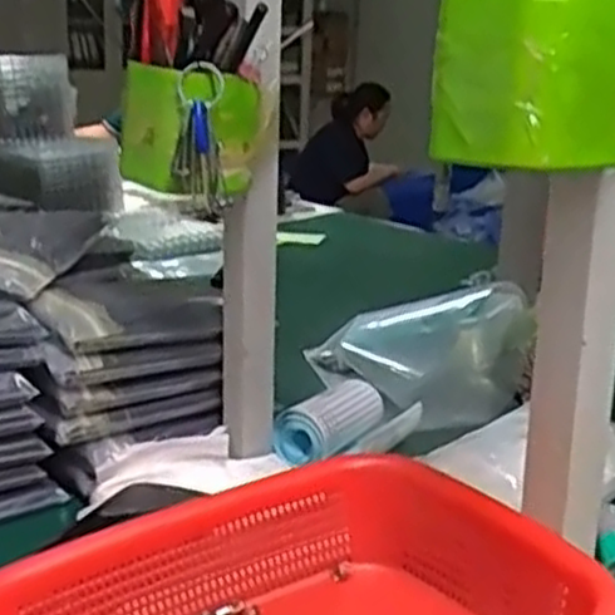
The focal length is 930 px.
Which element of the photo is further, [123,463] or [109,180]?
[109,180]

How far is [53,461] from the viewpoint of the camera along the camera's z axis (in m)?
0.69

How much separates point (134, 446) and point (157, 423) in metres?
0.04

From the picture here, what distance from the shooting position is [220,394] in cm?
76.2

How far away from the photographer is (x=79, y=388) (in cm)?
67.2

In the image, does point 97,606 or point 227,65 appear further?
point 227,65

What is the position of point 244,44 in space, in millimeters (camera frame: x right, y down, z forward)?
(-42, -174, 613)

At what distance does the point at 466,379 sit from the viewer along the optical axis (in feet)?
3.01

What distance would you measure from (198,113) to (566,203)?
25.4 centimetres

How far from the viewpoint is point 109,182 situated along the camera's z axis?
193.5 cm

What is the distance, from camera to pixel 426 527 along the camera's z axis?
0.56m

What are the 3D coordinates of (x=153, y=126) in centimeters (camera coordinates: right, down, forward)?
(-10.4, -12.3, 62.5)

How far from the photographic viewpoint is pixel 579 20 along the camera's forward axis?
0.37 metres

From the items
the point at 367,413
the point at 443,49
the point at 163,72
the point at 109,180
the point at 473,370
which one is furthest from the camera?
the point at 109,180

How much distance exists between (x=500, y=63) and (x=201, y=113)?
25.6 cm

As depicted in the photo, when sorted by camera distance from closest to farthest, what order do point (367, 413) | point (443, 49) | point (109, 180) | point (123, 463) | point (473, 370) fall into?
point (443, 49) → point (123, 463) → point (367, 413) → point (473, 370) → point (109, 180)

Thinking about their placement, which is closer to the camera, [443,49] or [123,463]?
[443,49]

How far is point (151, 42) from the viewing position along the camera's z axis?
60.6 centimetres

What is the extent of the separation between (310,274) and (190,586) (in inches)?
46.45

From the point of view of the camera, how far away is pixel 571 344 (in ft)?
1.54

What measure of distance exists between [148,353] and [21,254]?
0.14 m

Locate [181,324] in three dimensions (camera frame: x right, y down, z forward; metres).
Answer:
(-0.099, 0.013, 0.727)

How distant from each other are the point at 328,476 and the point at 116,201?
1.52m
